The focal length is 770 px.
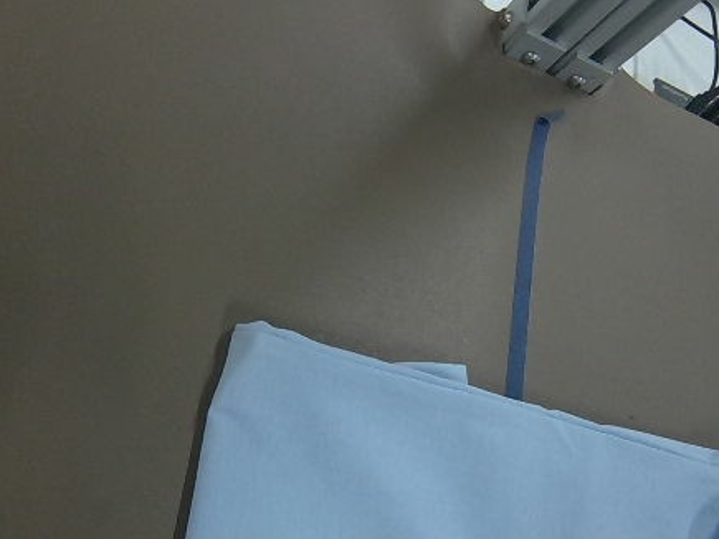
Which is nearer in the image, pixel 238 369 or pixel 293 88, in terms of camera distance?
pixel 238 369

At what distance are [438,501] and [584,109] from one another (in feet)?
0.82

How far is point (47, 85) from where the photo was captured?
0.33 m

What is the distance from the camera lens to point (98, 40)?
1.127ft

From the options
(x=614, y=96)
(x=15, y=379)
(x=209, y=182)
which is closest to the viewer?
(x=15, y=379)

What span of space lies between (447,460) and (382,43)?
0.22 m

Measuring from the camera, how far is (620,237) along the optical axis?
43.5 cm

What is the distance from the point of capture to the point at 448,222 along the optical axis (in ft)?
1.27

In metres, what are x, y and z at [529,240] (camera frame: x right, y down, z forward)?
(0.090, -0.015, 0.406)

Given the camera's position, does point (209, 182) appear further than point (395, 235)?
No

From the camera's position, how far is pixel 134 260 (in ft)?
1.04

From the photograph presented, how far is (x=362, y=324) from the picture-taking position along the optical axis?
0.35 m

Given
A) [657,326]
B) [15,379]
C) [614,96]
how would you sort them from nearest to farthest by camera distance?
[15,379], [657,326], [614,96]

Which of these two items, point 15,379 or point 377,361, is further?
point 377,361

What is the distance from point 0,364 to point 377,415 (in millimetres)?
152

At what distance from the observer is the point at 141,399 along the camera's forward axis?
0.30m

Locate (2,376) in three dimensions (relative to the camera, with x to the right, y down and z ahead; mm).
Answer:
(-130, 39, 281)

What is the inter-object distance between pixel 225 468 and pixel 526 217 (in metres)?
0.21

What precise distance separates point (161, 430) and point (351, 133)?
172mm

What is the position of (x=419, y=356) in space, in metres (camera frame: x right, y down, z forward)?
(0.028, 0.040, 0.355)

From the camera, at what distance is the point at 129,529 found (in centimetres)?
28.0

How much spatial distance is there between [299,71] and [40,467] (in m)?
0.22

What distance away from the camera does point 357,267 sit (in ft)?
1.18
